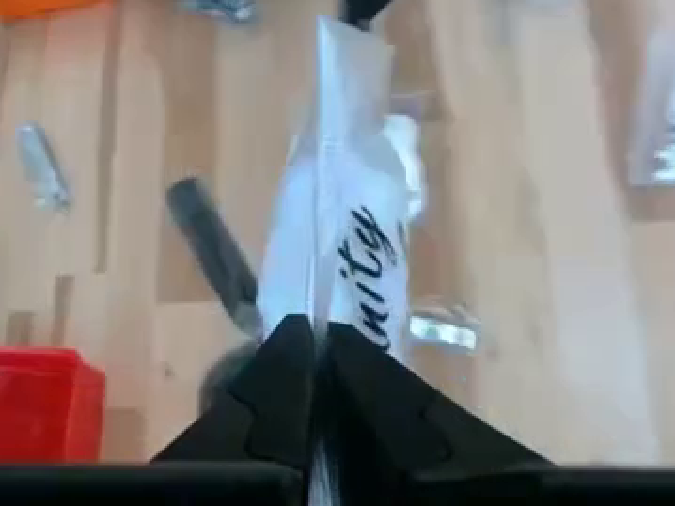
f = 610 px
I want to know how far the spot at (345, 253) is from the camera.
Somewhere near 122mm.
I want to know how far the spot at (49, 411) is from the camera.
Somewhere near 424mm.
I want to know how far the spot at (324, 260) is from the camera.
Somewhere near 117mm.
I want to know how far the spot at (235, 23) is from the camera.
Somewhere near 481mm.
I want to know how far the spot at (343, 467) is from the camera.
Somewhere near 82mm.
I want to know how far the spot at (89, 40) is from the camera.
Somewhere near 507mm.
